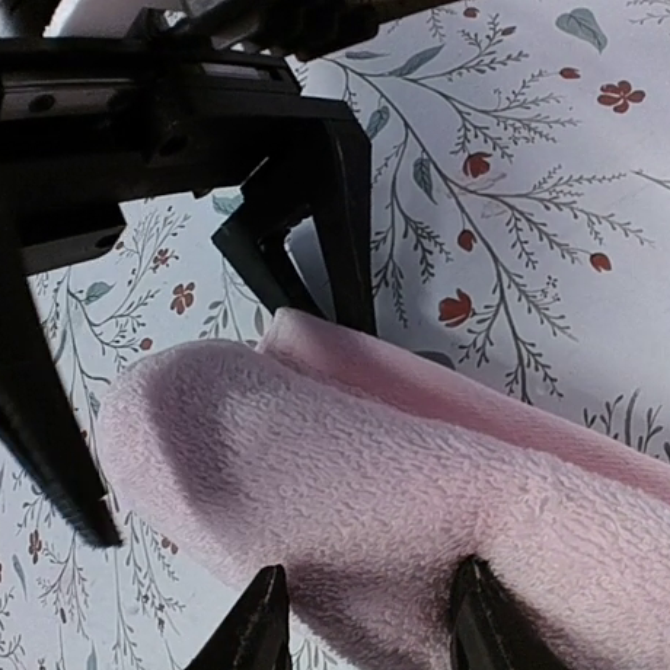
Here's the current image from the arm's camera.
Please say if the half-rolled pink towel at x=328, y=353 is on the left or right of the tool.
Answer:
left
The half-rolled pink towel at x=328, y=353 relative to the end effector axis, up/down, as seen from the wrist camera? A rough figure will do.
Answer:
22 millimeters up
In the approach direction, what's the distance between the fingertips and the half-rolled pink towel at x=328, y=353? A rough figure will do.
Answer:
about 62 millimeters
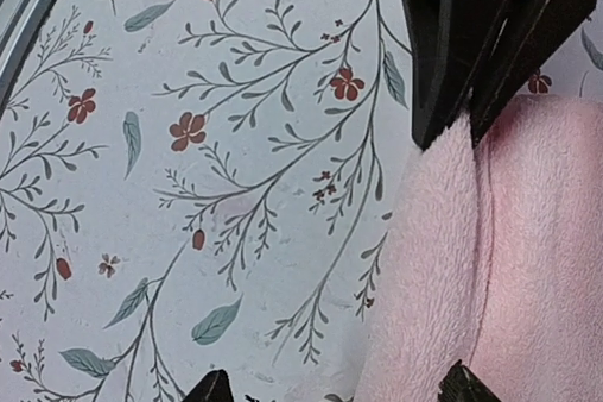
Please say if the pink towel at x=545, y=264 is on the left or right of the tool.
Answer:
right
In the approach direction, what's the distance between the fingertips and the pink towel? A rough figure will do.
Answer:
about 49 millimeters
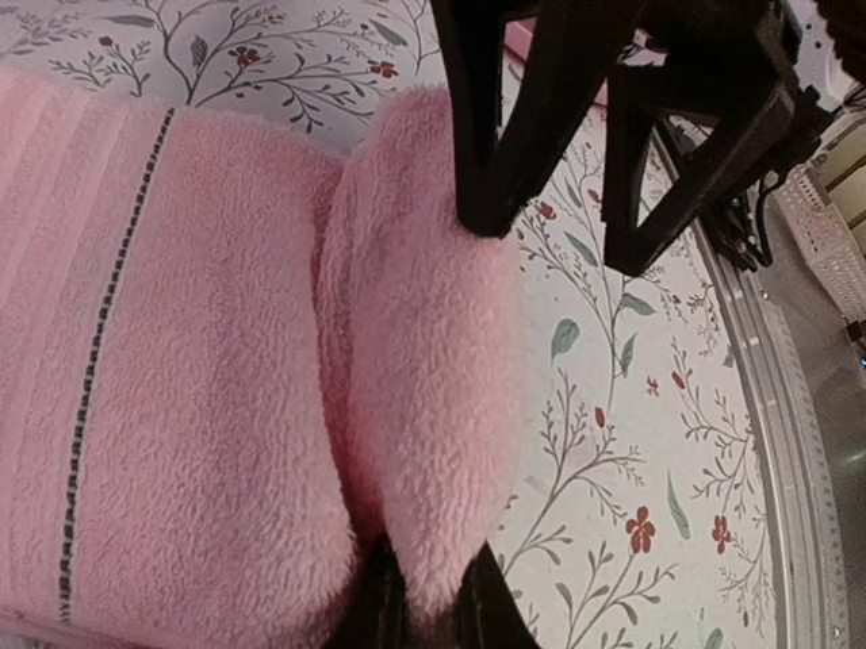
Please say if the pink towel at x=257, y=327 is on the left or right of the tool.
Answer:
left
In the approach direction, what's the distance between the fingertips and the pink towel at x=257, y=327? A rough figure will do.
Answer:
about 27 millimeters
